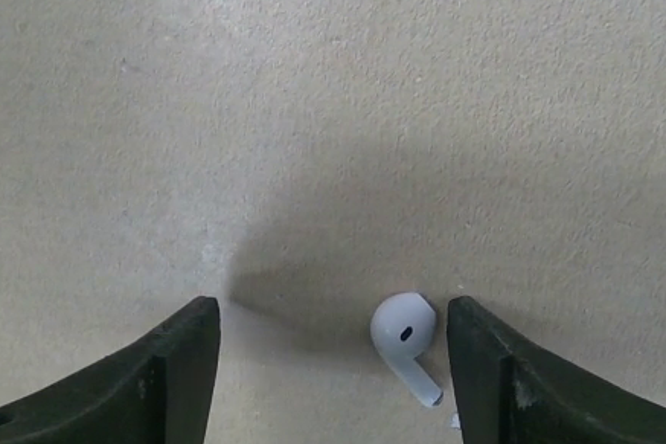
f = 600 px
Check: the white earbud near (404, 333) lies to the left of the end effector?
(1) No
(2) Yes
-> (1) No
